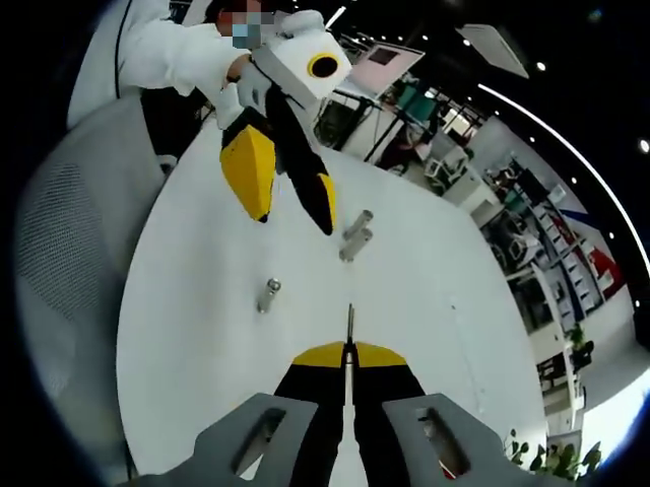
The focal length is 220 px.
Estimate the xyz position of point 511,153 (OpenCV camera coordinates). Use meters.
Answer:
(4.302, -2.342, 3.645)

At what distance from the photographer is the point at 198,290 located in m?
0.208

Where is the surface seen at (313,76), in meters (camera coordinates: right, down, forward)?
(-0.020, -0.141, 0.135)

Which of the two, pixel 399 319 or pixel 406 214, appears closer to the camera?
pixel 399 319

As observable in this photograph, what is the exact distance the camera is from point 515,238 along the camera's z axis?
300.4 cm

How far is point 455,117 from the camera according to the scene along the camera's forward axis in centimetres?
421.6

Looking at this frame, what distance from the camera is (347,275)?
1.093 feet

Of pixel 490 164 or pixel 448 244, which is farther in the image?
pixel 490 164

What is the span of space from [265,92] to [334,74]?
0.065m

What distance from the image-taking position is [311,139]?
0.166 m

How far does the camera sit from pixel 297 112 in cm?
15.8

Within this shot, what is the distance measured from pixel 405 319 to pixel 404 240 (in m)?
0.198

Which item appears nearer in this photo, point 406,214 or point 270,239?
point 270,239

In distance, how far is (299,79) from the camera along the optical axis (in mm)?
135

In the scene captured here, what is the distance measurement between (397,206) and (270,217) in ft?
1.189

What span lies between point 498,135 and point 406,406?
20.327 feet

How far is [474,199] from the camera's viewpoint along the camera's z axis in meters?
2.789

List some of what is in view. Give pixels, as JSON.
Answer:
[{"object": "cotter pin", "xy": [349, 322]}]
